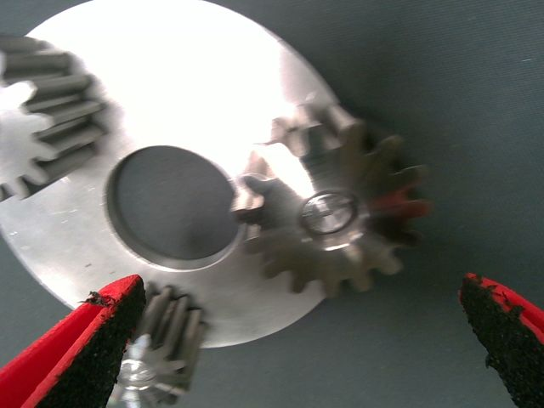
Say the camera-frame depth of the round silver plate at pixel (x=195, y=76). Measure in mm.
about 99 millimetres

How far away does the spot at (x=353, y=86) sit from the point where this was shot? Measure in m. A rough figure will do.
about 0.11 metres

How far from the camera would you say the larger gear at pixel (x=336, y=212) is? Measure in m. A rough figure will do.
about 0.09 metres

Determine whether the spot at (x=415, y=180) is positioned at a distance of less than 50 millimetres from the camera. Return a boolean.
false

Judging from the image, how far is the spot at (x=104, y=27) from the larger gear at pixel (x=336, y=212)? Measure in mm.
about 84 millimetres

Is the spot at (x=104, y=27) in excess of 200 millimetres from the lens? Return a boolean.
false

